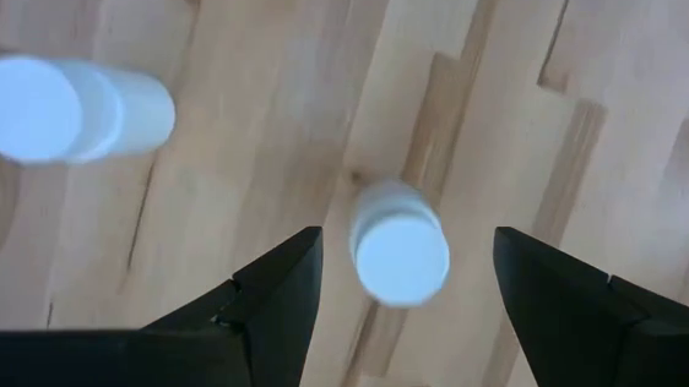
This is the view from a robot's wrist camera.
Left or right in the image: which way should the white bottle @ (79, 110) be moved to line up with the gripper?
right
Would the gripper's fingertips need to travel more than 30 cm in a straight line to reach the cap @ (34, 101)? (yes/no)
no
Would a 5.8 cm advance along the gripper axis move the fingertips beyond the level of the white bottle? (yes/no)
yes
Should the gripper go down or up in the frame to widen its gap from the white bottle?
down
